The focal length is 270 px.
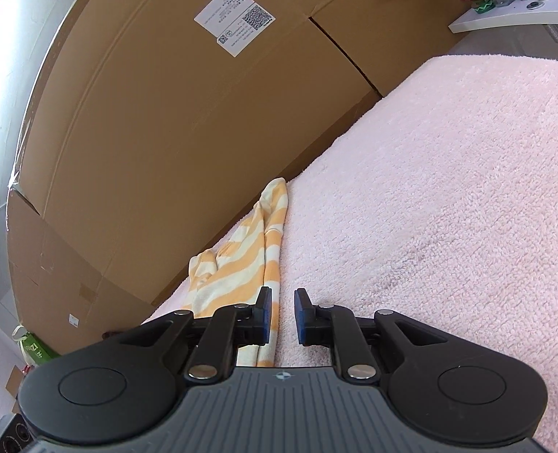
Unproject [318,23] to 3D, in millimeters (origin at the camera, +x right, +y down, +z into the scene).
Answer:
(51, -272, 284)

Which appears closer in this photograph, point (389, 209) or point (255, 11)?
point (389, 209)

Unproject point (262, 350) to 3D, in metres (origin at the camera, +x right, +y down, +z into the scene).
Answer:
(-0.011, 0.076, 0.154)

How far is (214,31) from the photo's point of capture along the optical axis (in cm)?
29.0

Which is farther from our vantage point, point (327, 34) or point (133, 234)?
point (133, 234)

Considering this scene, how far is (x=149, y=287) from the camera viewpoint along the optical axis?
55.2 centimetres

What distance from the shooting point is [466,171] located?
122mm

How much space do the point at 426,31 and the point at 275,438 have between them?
0.47 m

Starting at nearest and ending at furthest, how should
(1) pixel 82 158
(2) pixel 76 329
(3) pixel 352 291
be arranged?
(3) pixel 352 291 < (1) pixel 82 158 < (2) pixel 76 329

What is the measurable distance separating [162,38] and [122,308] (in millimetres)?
650

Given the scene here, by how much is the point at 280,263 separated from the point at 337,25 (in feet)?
1.04

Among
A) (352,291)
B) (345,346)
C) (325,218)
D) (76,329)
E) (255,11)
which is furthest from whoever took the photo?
(76,329)

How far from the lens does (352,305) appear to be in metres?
0.13

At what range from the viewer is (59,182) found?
415mm

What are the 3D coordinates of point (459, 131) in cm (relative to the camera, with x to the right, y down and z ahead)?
(12.1, -6.5, 14.5)

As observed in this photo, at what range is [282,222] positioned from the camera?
287mm

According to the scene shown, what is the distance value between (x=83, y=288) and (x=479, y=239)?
831 millimetres

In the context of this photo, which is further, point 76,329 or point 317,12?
point 76,329

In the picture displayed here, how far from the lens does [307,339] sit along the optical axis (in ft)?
0.30

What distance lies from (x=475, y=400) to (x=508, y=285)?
0.05 metres

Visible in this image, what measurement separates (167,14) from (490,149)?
1.349ft

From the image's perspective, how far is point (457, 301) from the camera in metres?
0.09

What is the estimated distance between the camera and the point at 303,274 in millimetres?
195
